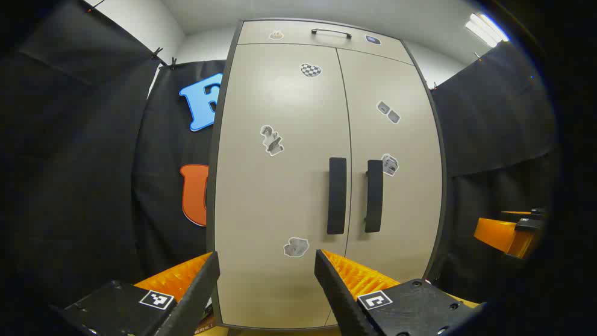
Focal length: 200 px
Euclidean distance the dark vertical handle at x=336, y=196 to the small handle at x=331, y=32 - 46.5 centimeters
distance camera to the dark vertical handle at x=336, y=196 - 29.5 centimeters
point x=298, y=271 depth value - 30.4 centimeters
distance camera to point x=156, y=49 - 60.9 centimeters
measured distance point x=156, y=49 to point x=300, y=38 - 84.6 centimeters
